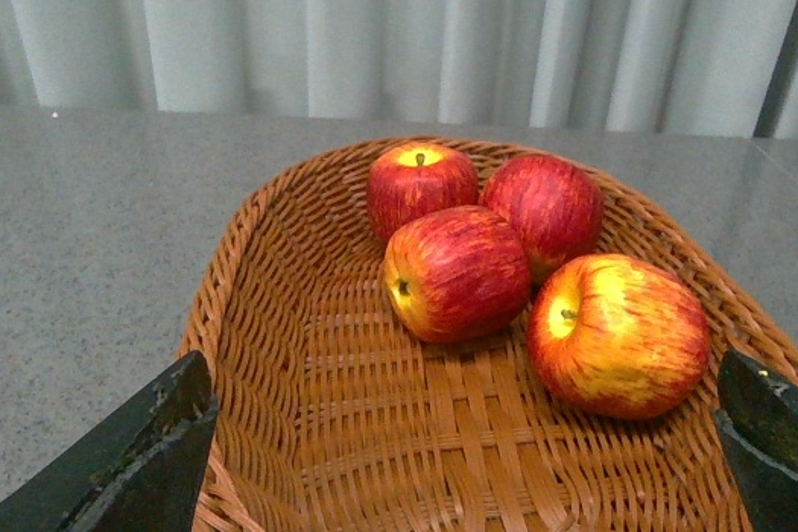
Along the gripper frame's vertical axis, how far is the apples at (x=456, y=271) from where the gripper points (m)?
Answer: 0.086 down
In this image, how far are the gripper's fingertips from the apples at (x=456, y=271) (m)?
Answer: 0.175
